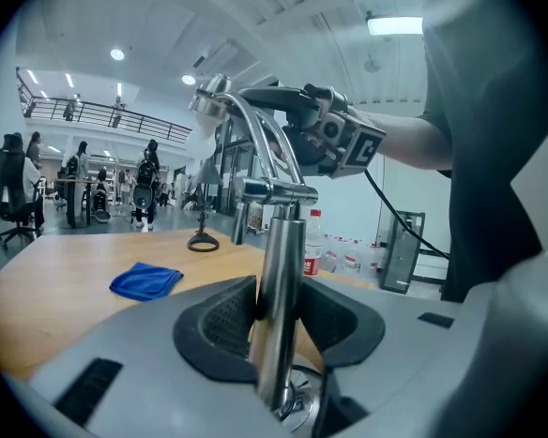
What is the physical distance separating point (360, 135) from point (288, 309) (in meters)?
0.168

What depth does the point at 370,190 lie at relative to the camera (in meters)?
2.063

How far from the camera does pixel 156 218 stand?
9.322 ft

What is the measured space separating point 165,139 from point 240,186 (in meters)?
6.180

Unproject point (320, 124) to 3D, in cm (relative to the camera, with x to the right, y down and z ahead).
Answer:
(5.6, -11.5, 14.6)

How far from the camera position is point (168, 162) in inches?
187.48

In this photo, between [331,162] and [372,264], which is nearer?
[331,162]

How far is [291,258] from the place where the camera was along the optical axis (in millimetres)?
82

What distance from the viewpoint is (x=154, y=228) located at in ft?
7.225

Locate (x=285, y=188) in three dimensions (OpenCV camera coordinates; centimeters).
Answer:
(0.6, -1.7, 7.6)

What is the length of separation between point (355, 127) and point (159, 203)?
582.2 centimetres

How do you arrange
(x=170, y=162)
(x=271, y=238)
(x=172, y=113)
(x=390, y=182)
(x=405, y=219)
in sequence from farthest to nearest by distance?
(x=170, y=162)
(x=172, y=113)
(x=390, y=182)
(x=405, y=219)
(x=271, y=238)

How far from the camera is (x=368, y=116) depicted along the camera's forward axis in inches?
6.09

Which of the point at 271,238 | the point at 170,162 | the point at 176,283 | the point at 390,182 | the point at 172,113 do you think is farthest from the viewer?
the point at 170,162

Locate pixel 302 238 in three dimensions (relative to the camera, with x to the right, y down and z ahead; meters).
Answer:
(0.017, 0.012, 0.084)

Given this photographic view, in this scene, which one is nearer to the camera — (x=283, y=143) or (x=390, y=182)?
(x=283, y=143)

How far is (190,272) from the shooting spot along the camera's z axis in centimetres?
38.8

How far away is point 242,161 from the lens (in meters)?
4.016

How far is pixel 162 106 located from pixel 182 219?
4.343 metres

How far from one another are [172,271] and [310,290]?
1.356ft

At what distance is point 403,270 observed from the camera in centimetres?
145.2

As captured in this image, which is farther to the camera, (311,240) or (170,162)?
(170,162)

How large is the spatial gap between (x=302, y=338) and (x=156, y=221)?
3.531m
